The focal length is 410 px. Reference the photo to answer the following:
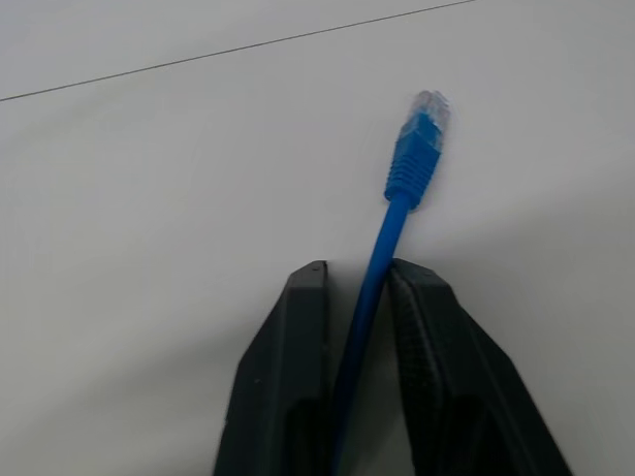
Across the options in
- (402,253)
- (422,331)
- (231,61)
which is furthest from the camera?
(231,61)

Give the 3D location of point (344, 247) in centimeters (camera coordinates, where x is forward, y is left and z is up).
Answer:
(10.4, -0.7, -0.2)

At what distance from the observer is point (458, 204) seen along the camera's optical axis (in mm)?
109

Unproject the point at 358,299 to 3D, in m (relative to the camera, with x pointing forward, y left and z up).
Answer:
(0.087, -0.009, -0.013)

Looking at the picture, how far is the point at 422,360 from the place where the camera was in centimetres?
6.6

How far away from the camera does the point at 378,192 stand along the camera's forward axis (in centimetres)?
11.0

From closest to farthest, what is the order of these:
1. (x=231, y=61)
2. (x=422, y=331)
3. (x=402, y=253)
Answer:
(x=422, y=331) < (x=402, y=253) < (x=231, y=61)

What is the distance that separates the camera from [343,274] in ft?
0.329

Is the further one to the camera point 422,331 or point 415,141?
point 415,141

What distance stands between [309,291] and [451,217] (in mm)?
51

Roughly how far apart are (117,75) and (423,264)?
120 millimetres

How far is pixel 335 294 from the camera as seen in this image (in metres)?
0.097

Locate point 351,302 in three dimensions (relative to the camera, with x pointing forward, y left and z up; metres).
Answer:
(0.095, -0.008, -0.015)

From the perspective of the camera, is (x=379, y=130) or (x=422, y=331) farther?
(x=379, y=130)

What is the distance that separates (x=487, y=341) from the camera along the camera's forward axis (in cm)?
7.0

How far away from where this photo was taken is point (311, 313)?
73mm

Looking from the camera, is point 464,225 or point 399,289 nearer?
point 399,289

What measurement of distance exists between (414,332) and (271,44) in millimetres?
117

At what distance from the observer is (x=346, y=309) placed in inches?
3.70

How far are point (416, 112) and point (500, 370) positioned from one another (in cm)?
7.9

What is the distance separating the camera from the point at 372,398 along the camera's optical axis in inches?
3.45
